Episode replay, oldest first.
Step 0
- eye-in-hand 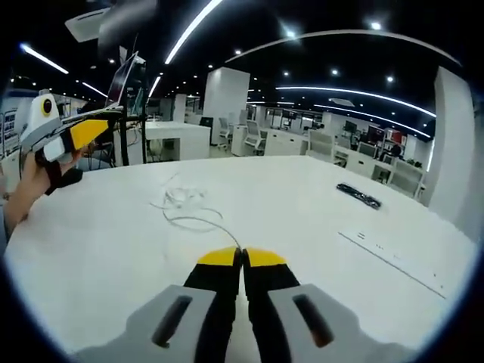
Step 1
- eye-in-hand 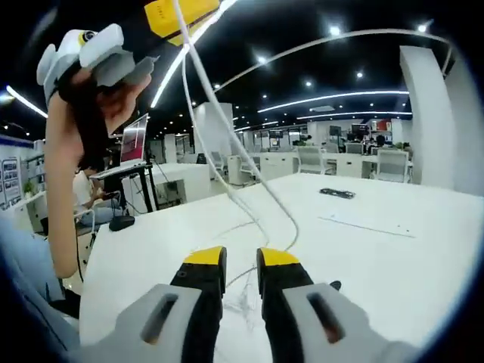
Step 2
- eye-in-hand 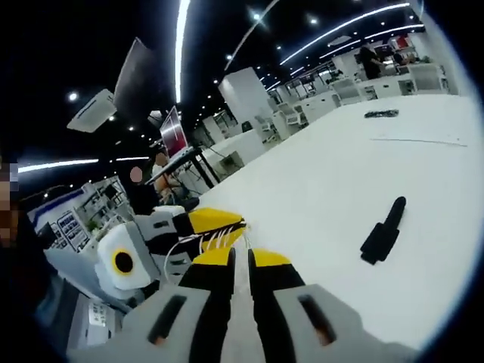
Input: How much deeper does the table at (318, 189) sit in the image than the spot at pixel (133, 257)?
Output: 5.4 inches
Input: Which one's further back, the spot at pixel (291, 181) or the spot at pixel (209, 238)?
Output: the spot at pixel (291, 181)
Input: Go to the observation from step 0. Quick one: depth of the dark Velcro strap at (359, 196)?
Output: 13.8 inches
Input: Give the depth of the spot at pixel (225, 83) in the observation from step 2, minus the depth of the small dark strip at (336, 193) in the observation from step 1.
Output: 151.8 inches
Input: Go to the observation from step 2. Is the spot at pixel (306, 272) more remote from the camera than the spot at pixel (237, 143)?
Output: nope
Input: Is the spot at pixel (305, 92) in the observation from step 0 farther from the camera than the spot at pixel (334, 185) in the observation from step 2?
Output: yep
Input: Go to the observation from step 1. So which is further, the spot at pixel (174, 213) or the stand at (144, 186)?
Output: the stand at (144, 186)
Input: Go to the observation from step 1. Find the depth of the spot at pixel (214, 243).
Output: 13.0 inches
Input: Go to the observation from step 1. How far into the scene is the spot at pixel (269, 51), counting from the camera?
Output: 88.8 inches
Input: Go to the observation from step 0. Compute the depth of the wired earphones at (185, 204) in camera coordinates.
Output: 9.7 inches
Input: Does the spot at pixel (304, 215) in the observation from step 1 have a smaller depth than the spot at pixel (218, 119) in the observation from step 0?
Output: yep
